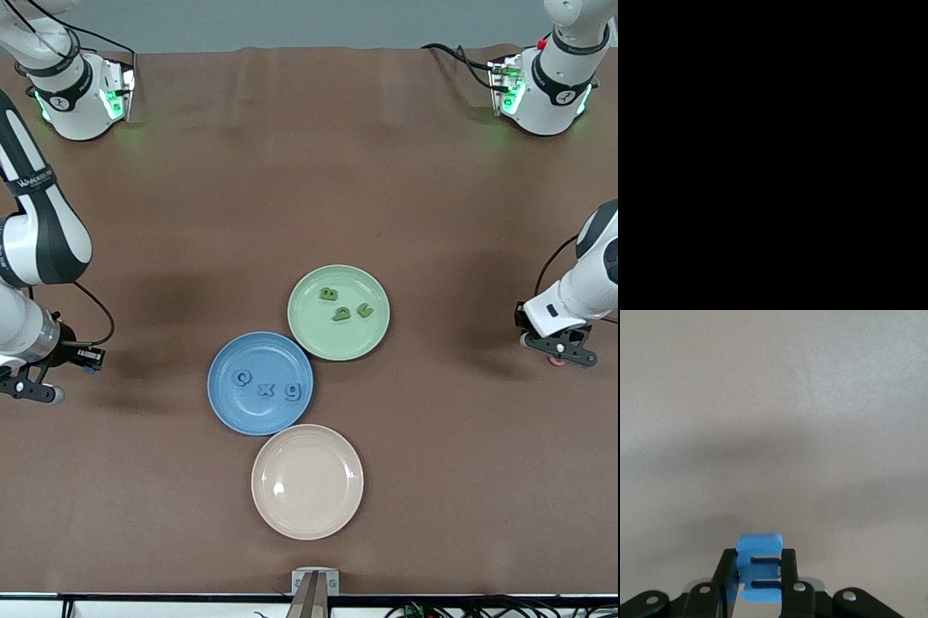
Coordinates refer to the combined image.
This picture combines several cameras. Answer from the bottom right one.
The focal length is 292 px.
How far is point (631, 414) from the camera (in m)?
0.23
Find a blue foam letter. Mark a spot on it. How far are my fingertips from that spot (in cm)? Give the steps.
Where the fingertips would meet: at (758, 565), depth: about 16.4 cm
Blue foam letter: at (759, 577), depth: about 15.1 cm
Forward = object depth - fingertip depth = 15.1 - 16.4 = -1.3 cm
Right of the fingertips: about 0.1 cm
Down from the fingertips: about 0.2 cm
Distance = sqrt(forward^2 + right^2 + down^2) = sqrt((-1.3)^2 + 0.1^2 + 0.2^2) = 1.3 cm
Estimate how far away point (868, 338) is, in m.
0.21
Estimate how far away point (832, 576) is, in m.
0.24
